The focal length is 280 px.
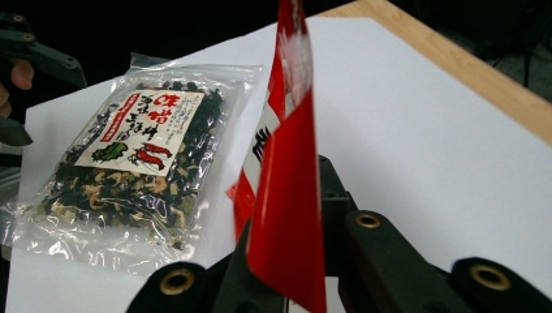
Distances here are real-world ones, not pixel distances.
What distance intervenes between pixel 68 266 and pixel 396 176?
1.018ft

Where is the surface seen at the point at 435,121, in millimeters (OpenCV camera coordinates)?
(174, -39, 305)

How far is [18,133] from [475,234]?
0.354 metres

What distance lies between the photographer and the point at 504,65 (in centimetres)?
129.8

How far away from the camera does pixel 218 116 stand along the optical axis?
0.321 meters

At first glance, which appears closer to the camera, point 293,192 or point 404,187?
point 293,192

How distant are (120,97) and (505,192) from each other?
1.390 feet

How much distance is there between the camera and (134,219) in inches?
9.89

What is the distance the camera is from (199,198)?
26.6 cm

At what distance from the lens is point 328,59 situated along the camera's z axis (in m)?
0.381

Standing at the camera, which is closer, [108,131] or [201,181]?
[201,181]

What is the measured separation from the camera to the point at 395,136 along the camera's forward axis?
0.299m

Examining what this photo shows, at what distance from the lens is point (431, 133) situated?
0.296m

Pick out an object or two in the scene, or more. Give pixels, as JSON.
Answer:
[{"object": "red film", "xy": [287, 196]}]

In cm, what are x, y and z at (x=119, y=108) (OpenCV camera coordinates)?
(-18.4, -5.8, 33.2)

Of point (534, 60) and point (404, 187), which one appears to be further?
point (534, 60)

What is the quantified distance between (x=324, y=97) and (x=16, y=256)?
350 millimetres

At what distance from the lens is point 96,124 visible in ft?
1.051
